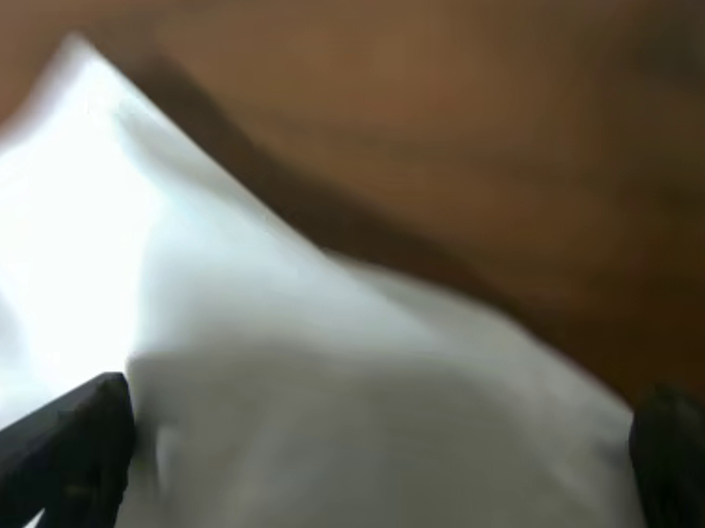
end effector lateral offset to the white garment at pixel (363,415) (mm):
3 to the left
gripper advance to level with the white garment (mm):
8
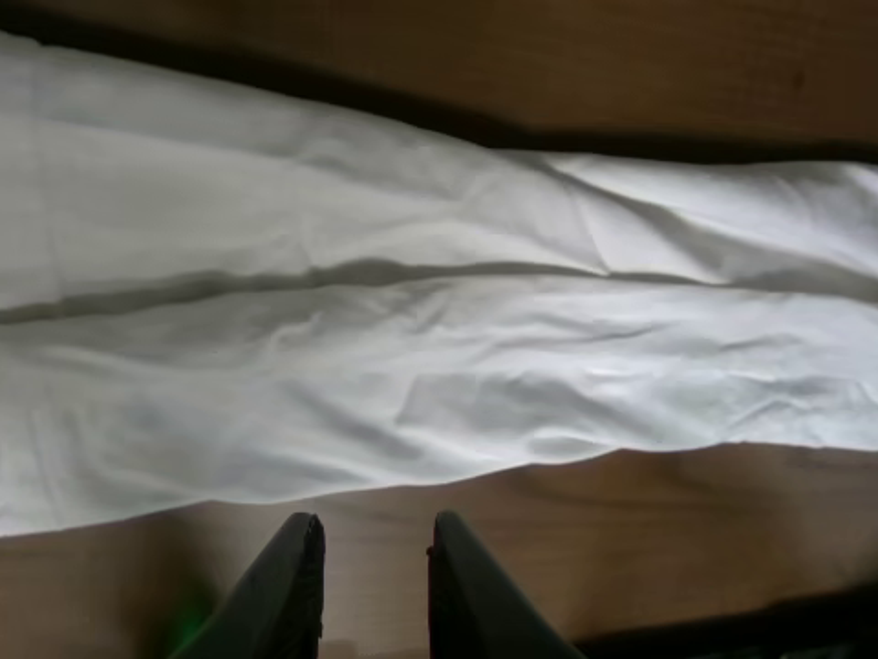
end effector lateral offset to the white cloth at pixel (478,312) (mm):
41 to the right
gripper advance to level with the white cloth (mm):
119
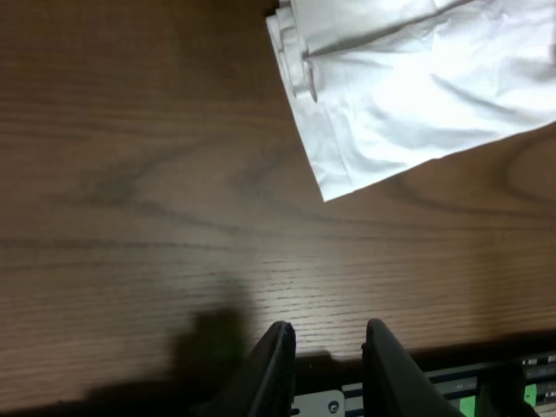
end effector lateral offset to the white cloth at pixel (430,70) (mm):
77 to the right
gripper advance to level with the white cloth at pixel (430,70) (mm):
214
